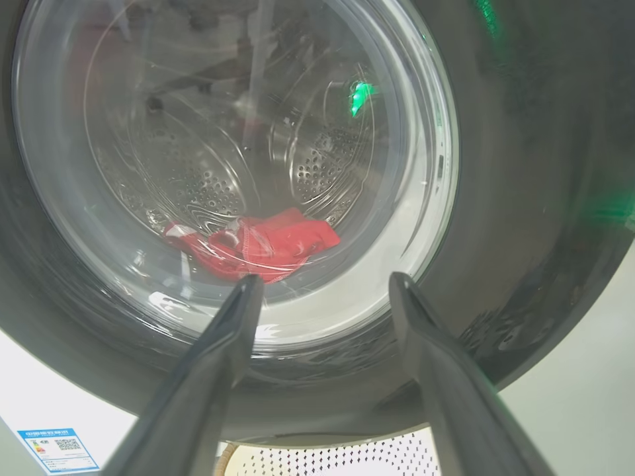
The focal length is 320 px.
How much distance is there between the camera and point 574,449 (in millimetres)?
532

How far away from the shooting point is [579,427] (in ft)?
1.829

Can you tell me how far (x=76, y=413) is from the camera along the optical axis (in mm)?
382

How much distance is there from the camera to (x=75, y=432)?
39.9 cm

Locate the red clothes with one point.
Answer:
(252, 241)

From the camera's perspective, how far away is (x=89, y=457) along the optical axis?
16.87 inches

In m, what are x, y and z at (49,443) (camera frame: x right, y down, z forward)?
(-0.355, 0.272, 0.402)

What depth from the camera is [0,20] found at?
202mm

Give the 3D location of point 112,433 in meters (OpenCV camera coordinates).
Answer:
(-0.271, 0.260, 0.410)

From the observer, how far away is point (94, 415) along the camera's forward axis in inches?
15.29

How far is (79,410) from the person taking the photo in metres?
0.381
